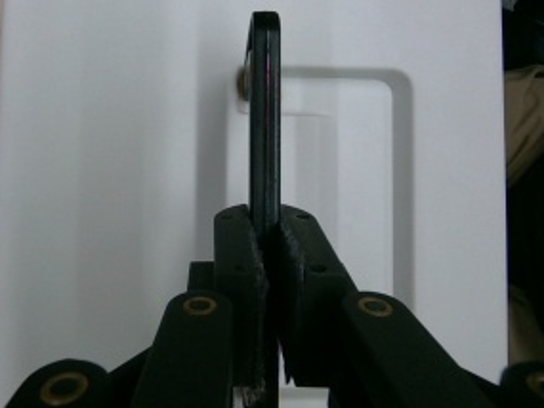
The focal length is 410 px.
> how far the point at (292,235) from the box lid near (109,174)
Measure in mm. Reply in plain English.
The estimated distance from the box lid near (109,174) to the point at (292,235) is 87 mm.
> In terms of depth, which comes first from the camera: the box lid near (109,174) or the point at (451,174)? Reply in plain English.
Between the box lid near (109,174) and the point at (451,174), the one that comes first in depth is the box lid near (109,174).
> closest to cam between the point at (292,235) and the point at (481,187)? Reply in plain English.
For the point at (292,235) versus the point at (481,187), closer to the camera is the point at (292,235).
